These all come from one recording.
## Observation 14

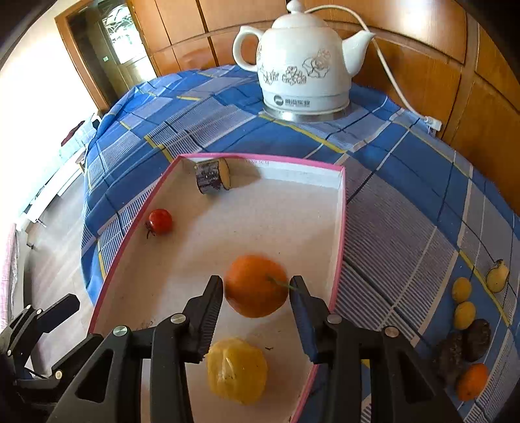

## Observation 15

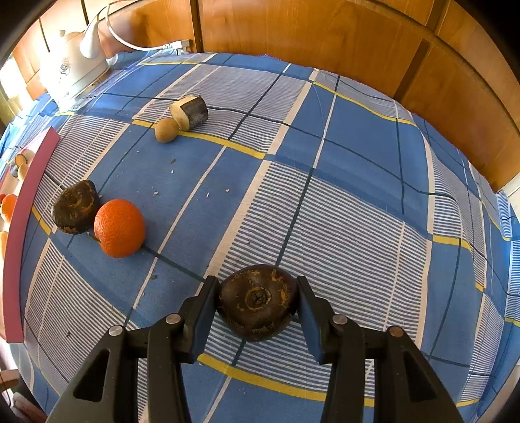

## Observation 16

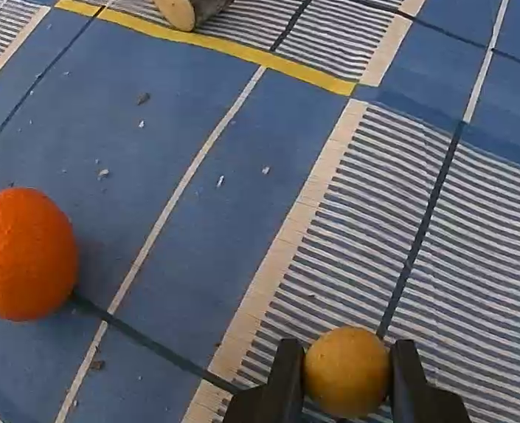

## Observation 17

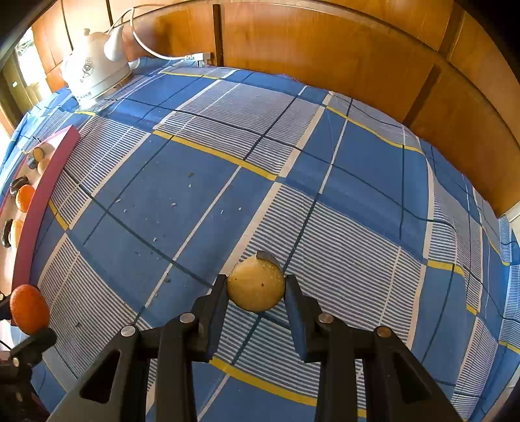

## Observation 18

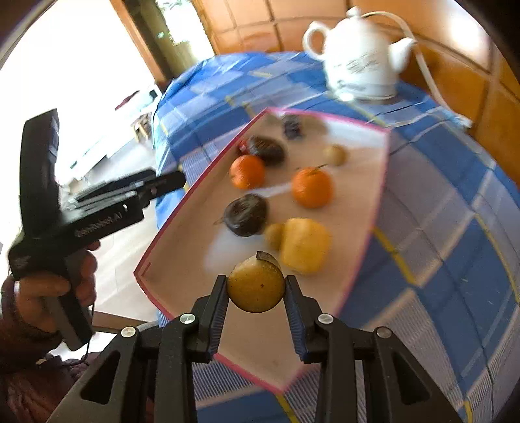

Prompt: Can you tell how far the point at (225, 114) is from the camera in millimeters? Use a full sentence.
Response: The estimated depth of the point at (225, 114) from the camera is 318 millimeters.

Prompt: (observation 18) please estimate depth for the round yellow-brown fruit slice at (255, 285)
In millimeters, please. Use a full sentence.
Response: The image puts the round yellow-brown fruit slice at (255, 285) at a depth of 105 millimeters.

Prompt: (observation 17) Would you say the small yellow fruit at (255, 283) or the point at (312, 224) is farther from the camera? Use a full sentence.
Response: Of the small yellow fruit at (255, 283) and the point at (312, 224), the camera is farther from the point at (312, 224).

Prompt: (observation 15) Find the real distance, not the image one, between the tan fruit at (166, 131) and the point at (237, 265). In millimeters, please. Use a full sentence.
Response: The tan fruit at (166, 131) and the point at (237, 265) are 136 millimeters apart.

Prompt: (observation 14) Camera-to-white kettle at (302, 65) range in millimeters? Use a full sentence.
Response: Measured from the camera, the white kettle at (302, 65) is 190 millimeters away.

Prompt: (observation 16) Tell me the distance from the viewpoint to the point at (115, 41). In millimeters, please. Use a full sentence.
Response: From the lens, the point at (115, 41) is about 186 millimeters away.

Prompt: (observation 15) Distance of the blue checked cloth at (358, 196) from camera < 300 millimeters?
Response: yes

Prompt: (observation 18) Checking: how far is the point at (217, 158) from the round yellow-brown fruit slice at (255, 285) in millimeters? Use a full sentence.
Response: The segment joining the point at (217, 158) and the round yellow-brown fruit slice at (255, 285) has a length of 185 millimeters.

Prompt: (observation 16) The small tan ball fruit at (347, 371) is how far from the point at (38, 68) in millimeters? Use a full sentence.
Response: Going straight from the point at (38, 68) to the small tan ball fruit at (347, 371) covers 184 millimeters.

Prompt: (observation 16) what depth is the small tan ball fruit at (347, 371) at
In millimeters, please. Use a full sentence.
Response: In camera coordinates, the small tan ball fruit at (347, 371) has a depth of 104 millimeters.

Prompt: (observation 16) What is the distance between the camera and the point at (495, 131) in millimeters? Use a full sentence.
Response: The point at (495, 131) appears at a camera distance of 145 millimeters.

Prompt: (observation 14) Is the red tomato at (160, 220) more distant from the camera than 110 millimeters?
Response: yes

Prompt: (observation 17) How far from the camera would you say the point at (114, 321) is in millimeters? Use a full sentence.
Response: The point at (114, 321) is at a depth of 117 millimeters.

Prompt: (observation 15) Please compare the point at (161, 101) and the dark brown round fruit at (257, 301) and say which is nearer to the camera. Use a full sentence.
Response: Between the point at (161, 101) and the dark brown round fruit at (257, 301), the one that comes first in depth is the dark brown round fruit at (257, 301).

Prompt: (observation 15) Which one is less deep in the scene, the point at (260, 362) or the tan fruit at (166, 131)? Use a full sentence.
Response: Of the point at (260, 362) and the tan fruit at (166, 131), the camera is closer to the point at (260, 362).

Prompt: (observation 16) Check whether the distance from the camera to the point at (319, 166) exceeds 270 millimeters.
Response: no

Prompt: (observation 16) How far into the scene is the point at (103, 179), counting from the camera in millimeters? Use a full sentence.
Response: The distance between the lens and the point at (103, 179) is 157 millimeters.

